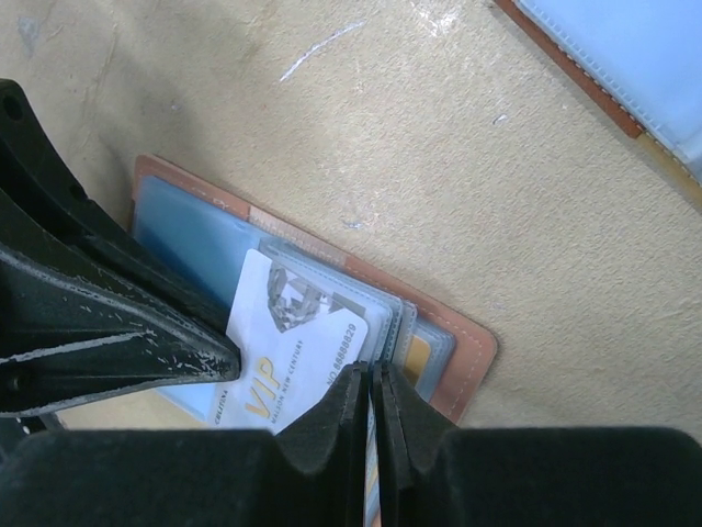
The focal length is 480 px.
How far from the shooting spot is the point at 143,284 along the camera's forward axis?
0.174 metres

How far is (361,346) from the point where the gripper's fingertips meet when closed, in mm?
6

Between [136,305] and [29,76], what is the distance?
152 millimetres

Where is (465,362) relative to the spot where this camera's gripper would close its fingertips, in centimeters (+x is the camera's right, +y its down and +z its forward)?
(3.0, 0.4, 0.4)

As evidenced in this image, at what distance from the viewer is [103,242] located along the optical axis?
0.168 metres

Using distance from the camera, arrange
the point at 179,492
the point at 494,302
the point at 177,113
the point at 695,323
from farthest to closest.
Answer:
the point at 177,113 → the point at 494,302 → the point at 695,323 → the point at 179,492

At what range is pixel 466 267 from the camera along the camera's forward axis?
14.7cm

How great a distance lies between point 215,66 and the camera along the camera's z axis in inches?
7.06

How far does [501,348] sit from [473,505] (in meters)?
0.124

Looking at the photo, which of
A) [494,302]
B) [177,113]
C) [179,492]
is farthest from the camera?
[177,113]

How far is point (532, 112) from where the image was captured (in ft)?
0.420

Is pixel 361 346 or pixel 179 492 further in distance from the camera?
pixel 361 346

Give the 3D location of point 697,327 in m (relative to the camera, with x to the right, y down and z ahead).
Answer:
(0.091, 0.017, 0.118)

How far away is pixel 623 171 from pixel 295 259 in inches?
4.10

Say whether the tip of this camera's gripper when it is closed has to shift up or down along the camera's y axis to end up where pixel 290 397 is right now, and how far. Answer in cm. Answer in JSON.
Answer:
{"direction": "down", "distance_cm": 2.0}

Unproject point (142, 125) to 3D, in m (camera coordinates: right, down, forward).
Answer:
(-0.087, -0.058, 0.205)

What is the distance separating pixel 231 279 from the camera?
187 millimetres

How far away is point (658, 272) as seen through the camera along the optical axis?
0.394 ft

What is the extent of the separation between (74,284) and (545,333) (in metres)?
0.145

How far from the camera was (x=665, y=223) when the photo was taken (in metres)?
0.117

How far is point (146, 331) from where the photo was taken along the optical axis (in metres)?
0.169

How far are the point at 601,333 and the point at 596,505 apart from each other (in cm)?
11.6

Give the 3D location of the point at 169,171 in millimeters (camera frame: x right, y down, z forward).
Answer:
(-74, -38, 201)

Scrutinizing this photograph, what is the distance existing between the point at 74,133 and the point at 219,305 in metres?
0.115

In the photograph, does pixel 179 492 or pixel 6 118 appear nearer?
pixel 179 492

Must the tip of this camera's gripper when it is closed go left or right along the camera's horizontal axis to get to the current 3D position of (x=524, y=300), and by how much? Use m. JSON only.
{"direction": "right", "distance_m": 0.045}
